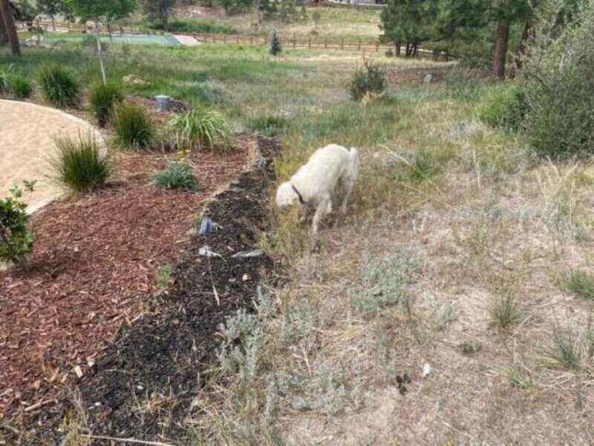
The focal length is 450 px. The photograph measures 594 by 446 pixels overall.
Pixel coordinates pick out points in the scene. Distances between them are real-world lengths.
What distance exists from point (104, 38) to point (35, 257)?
3705cm

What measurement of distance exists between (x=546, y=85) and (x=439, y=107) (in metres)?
3.23

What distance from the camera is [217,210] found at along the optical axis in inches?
167

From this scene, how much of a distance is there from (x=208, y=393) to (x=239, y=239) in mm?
1630

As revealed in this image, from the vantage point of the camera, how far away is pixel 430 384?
233 cm

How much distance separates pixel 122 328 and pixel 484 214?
3.09 metres

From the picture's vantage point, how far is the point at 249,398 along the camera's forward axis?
2.24 metres

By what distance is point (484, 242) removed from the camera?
3.55 metres

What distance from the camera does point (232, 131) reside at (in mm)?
7055

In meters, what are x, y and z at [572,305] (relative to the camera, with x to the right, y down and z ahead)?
(1.75, 0.52, 2.83)

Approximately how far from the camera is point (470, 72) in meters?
15.3

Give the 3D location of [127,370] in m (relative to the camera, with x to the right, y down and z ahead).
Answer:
(-0.93, 0.81, 2.44)

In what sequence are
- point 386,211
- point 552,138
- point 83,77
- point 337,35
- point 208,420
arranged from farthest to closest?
point 337,35
point 83,77
point 552,138
point 386,211
point 208,420

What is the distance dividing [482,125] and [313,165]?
3.95m

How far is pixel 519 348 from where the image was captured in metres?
2.51

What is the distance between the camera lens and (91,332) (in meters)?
2.71

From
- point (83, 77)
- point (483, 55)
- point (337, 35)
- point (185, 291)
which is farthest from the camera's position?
point (337, 35)

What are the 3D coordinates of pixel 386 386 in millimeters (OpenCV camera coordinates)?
(471, 860, 2346)

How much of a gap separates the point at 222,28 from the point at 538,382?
56.5 metres

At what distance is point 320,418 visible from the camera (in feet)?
7.19

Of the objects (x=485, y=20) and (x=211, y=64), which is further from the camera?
(x=211, y=64)

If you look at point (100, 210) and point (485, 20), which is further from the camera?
point (485, 20)

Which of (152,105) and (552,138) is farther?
(152,105)
